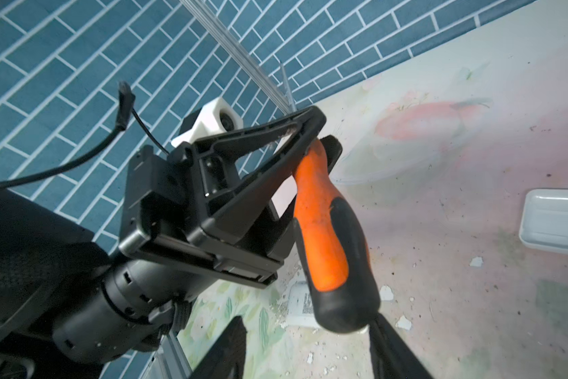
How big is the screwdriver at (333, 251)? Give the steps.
Real span ≈ 8.2 cm
Opposite edges: (307, 151), (354, 331)
Span in pixels = √((354 - 307)² + (331 - 151)²) = 186 px
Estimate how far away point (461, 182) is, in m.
0.28
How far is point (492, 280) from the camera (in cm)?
21.4
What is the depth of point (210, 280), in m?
0.14
